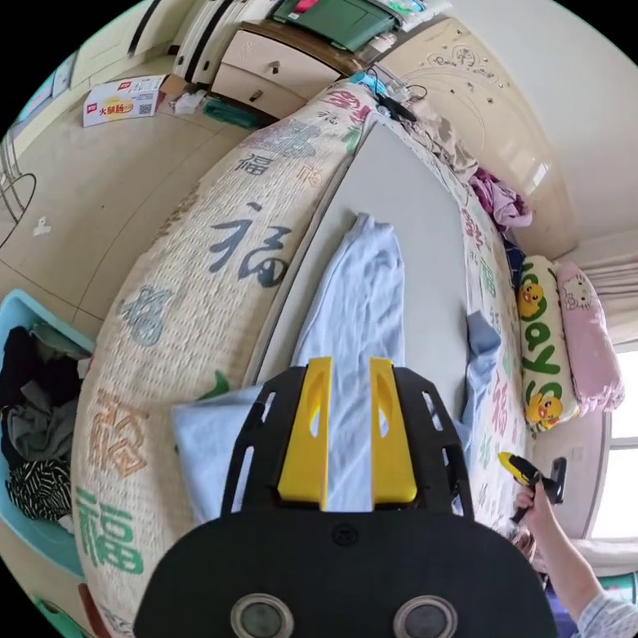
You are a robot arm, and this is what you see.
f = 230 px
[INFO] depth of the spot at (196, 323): 30.5cm.
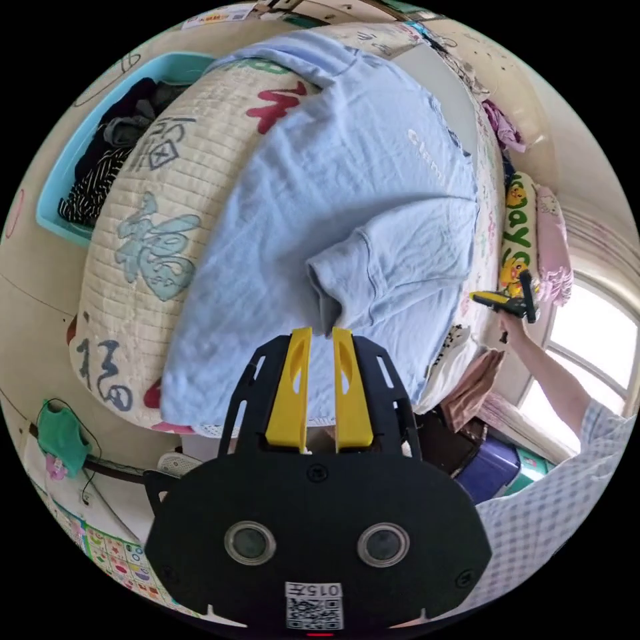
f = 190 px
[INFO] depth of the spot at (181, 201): 13.2cm.
